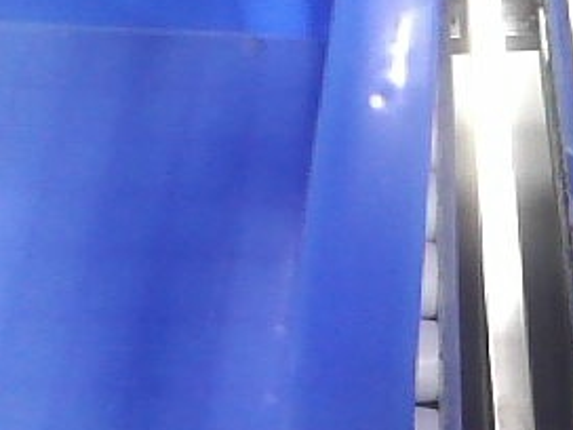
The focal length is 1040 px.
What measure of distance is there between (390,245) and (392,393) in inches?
0.89

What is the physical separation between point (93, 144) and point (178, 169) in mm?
29

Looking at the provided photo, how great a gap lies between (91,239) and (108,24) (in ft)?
0.27

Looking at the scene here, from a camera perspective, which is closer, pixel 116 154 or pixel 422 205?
pixel 422 205

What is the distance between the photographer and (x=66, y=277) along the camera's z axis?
31.4 centimetres

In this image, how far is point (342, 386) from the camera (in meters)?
0.12

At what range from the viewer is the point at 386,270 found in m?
0.13

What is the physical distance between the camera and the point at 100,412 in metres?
0.29

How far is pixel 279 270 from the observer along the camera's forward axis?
1.038ft

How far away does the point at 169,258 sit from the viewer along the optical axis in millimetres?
317

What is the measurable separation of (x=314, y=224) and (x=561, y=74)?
31.5cm

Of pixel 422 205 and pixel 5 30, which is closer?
pixel 422 205

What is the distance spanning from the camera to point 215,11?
1.143ft

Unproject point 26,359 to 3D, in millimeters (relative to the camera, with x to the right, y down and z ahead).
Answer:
(-75, 42, 301)

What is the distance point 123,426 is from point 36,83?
0.12 meters

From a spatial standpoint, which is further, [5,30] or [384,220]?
[5,30]

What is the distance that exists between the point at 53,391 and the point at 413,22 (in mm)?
180

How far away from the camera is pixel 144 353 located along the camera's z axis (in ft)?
0.99

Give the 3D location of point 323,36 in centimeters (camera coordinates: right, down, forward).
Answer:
(1.3, -6.1, 35.9)

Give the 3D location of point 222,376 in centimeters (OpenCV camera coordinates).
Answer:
(-1.9, 4.6, 29.8)

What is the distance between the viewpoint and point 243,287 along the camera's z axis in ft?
1.03
